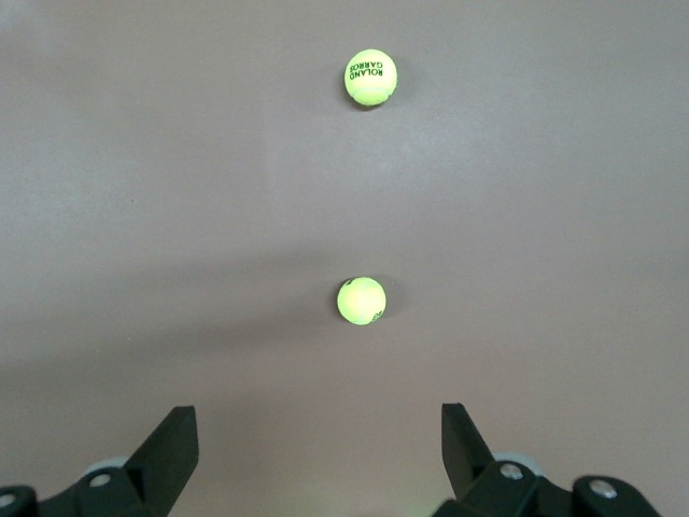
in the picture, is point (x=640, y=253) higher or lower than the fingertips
Higher.

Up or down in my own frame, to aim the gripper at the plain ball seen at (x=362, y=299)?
Down.

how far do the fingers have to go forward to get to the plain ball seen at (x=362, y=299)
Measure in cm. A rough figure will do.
42 centimeters.

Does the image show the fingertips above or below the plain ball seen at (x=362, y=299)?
Below.

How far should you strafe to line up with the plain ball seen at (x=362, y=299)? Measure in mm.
Right: 36 millimeters.

